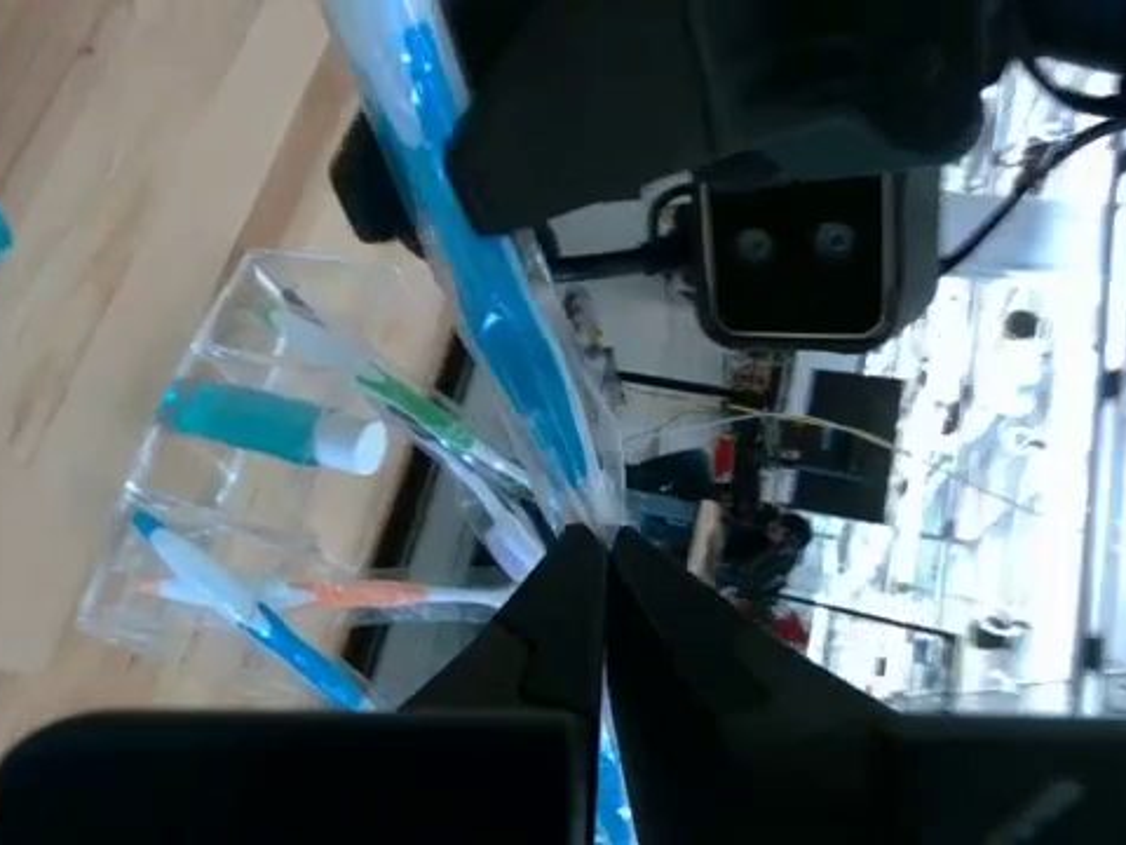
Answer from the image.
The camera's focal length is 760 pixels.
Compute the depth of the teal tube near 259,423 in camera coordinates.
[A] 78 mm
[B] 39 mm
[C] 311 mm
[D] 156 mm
[C]
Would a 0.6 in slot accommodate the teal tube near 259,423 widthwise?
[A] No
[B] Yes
[A]
